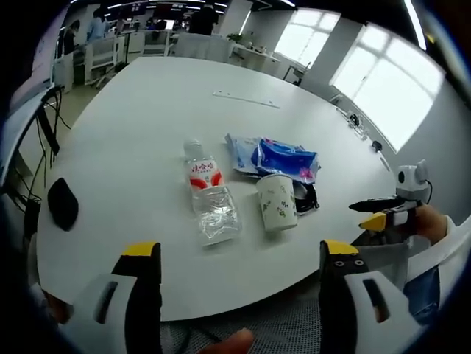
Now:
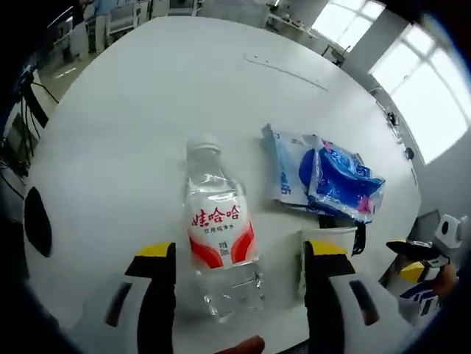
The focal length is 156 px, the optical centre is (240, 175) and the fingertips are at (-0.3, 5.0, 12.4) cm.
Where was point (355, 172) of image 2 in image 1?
[293, 152]
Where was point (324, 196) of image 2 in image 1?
[269, 167]
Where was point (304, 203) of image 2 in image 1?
[254, 172]
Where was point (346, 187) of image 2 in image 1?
[286, 162]
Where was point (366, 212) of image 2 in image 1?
[308, 177]
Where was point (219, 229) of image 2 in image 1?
[204, 171]
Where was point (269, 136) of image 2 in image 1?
[229, 141]
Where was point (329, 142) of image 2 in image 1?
[273, 140]
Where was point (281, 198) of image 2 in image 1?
[238, 168]
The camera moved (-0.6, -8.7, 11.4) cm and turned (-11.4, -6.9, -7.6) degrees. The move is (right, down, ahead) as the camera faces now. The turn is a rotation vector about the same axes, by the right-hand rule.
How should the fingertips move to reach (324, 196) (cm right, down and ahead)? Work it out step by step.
Same point in image 1: (269, 167)
Lens distortion: large, but it has little effect on this depth
With the camera's turn undone = (269, 167) rotated by (11.4, 6.9, 7.6) degrees = (293, 140)
Parallax in y = 140 - 196 = -56 px
Pixels from centre = 140 - 175 = -35 px
Depth = (focal length × move down - pixels from centre × move ahead) / parallax = (156 × (-8.7) - (-35) × 11.4) / (-56) = (-1357.2 - (-399)) / (-56) = -958.2 / (-56) = 17.1 cm
Right of the camera ≈ 10.4 cm
Down from the camera ≈ 2.6 cm
Offset = (right, down, depth) - fingertips = (10.4, 2.6, 17.1) - (-0.3, 5.0, 12.4) = (10.7, -2.4, 4.7) cm
If I closed now, would that point be between the fingertips? no
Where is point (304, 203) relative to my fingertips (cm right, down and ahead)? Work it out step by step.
Same point in image 1: (254, 172)
Lens distortion: small
With the camera's turn undone = (254, 172) rotated by (11.4, 6.9, 7.6) degrees = (276, 143)
Parallax in y = 143 - 203 = -60 px
Pixels from centre = 143 - 175 = -32 px
Depth = (focal length × move down - pixels from centre × move ahead) / parallax = (156 × (-8.7) - (-32) × 11.4) / (-60) = (-1357.2 - (-364.8)) / (-60) = -992.4 / (-60) = 16.5 cm
Right of the camera ≈ 7.3 cm
Down from the camera ≈ 3.3 cm
Offset = (right, down, depth) - fingertips = (7.3, 3.3, 16.5) - (-0.3, 5.0, 12.4) = (7.6, -1.7, 4.1) cm
If I closed now, would that point be between the fingertips? no
